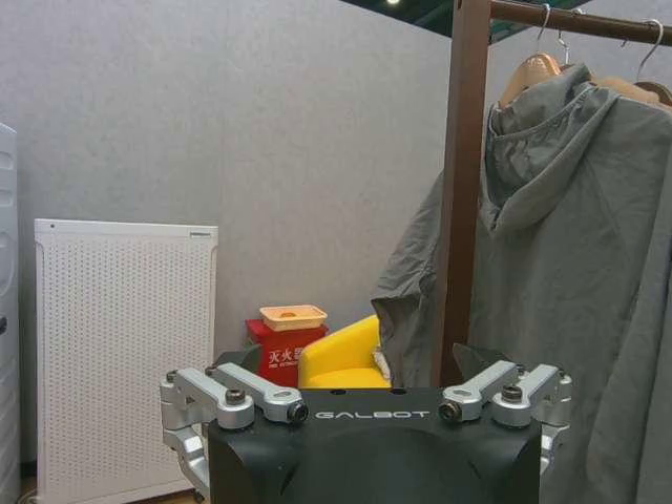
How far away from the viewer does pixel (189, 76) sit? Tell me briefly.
About 177 cm.
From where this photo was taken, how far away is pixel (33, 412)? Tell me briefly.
159 cm.
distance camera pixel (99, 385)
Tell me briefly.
About 139 cm.
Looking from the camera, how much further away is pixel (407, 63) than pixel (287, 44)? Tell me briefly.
It's 32 cm deeper.
